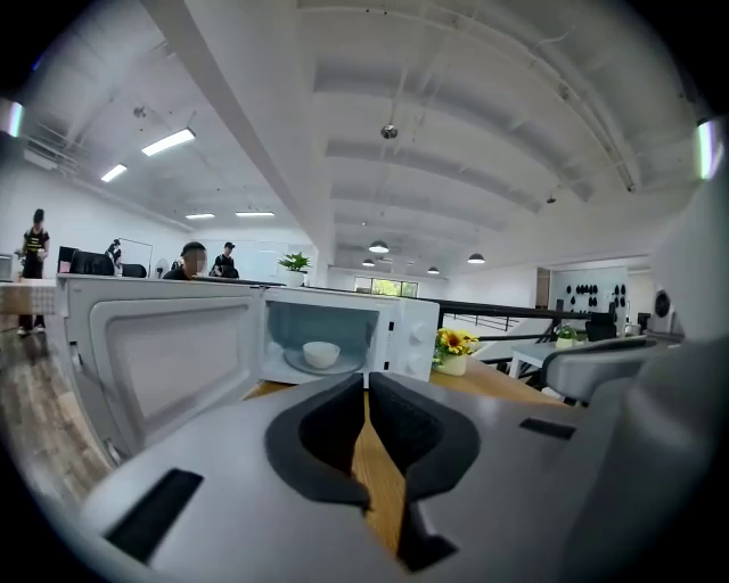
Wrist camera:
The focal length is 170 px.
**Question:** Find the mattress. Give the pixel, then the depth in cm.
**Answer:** Mattress not found

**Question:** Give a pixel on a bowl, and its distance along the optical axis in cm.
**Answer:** (320,354), 43 cm

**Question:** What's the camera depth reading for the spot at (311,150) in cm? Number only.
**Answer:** 219

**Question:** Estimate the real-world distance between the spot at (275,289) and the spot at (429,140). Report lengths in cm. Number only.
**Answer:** 352

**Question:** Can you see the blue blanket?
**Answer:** Nope

